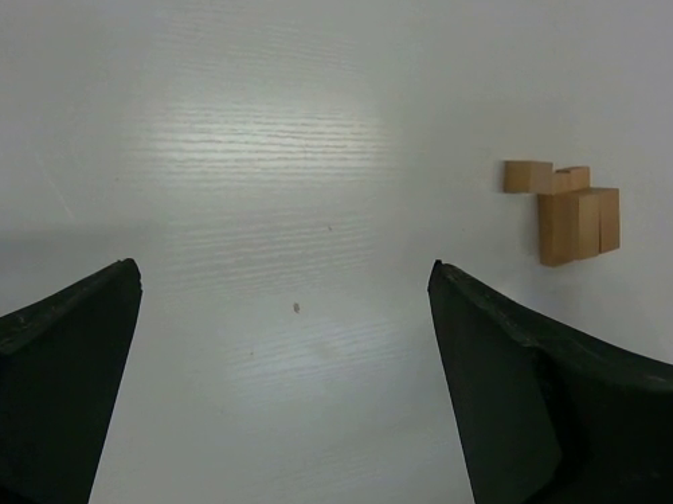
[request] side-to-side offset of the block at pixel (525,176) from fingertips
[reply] Roughly 17.3 cm right for the block at pixel (525,176).
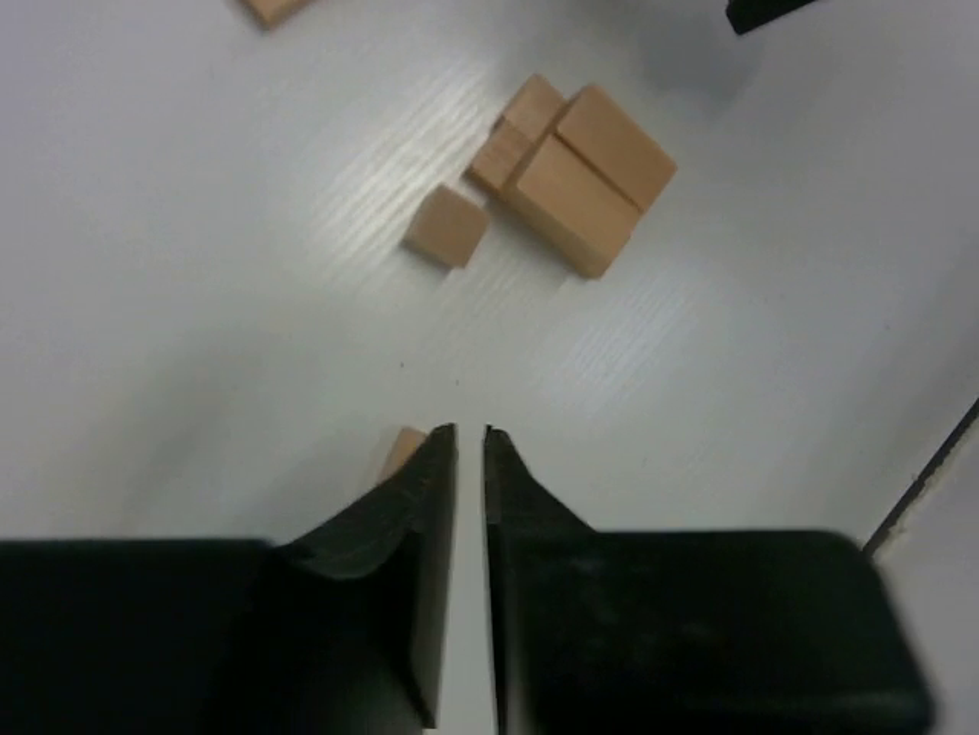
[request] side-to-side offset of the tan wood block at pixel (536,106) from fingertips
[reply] Roughly 2.5 cm right for the tan wood block at pixel (536,106).
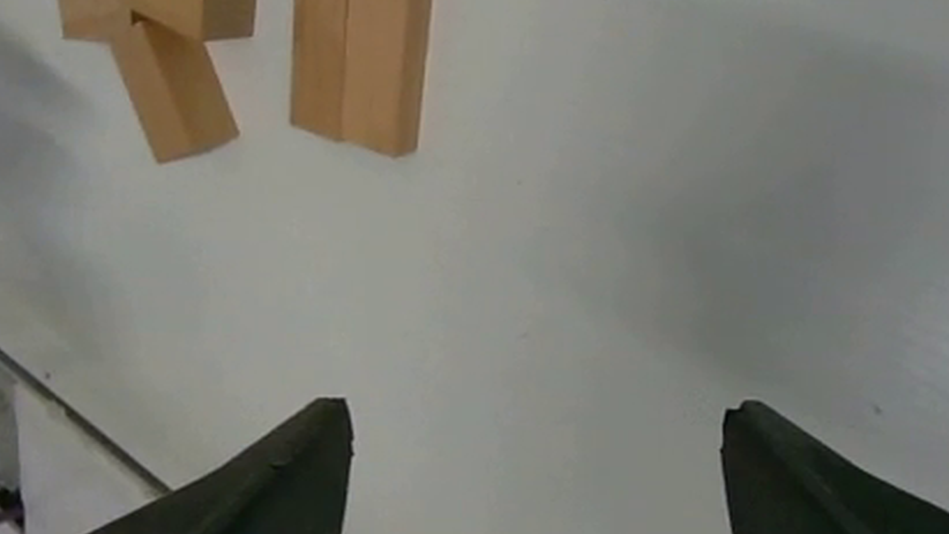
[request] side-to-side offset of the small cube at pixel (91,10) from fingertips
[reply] Roughly 18.4 cm left for the small cube at pixel (91,10).
